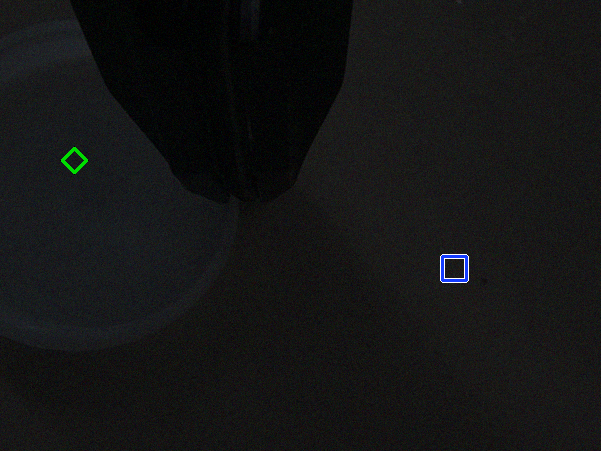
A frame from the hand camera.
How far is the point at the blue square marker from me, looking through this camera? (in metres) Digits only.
0.104
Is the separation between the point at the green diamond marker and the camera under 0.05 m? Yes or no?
No.
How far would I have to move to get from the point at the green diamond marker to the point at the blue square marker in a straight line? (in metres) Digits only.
0.087
